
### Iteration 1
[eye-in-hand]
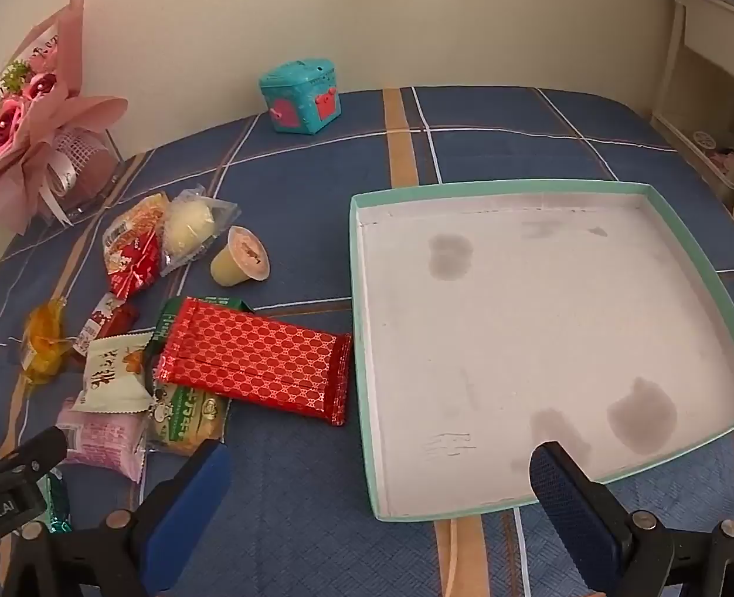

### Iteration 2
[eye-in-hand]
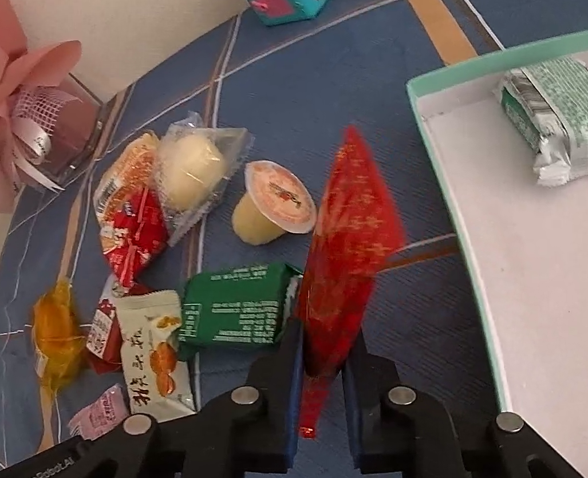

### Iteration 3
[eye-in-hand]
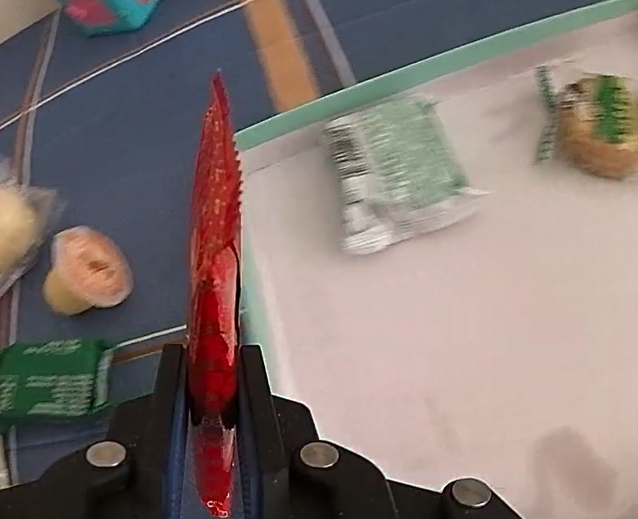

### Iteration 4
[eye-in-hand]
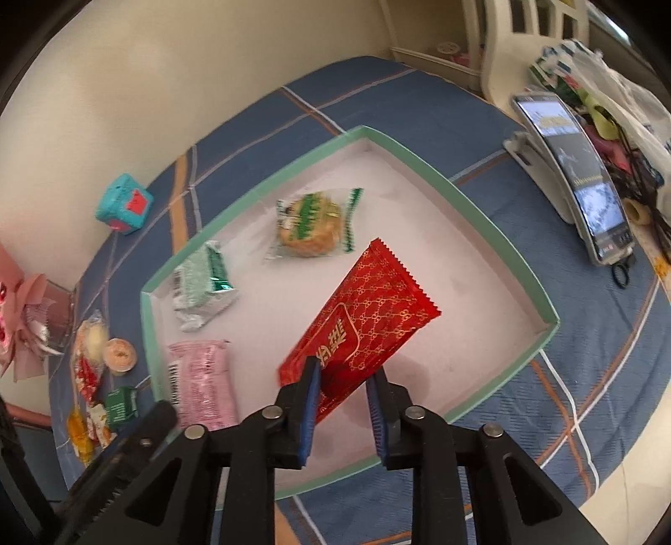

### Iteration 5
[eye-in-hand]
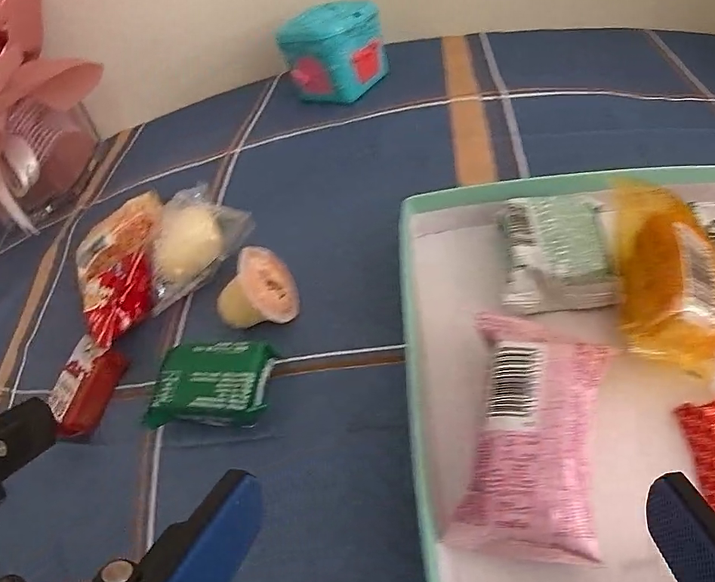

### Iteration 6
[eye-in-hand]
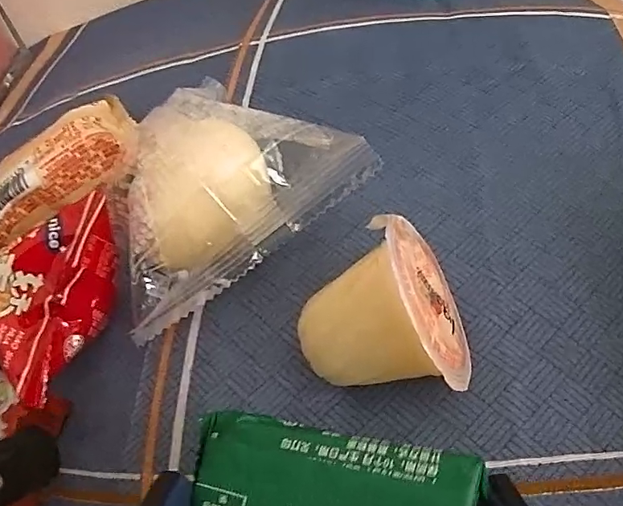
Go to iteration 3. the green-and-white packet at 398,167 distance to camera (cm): 21
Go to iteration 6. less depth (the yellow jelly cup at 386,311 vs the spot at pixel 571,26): yellow jelly cup at 386,311
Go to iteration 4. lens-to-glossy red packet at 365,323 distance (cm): 11
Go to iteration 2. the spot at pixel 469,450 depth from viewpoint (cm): 6
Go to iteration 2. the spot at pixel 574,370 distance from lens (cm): 10
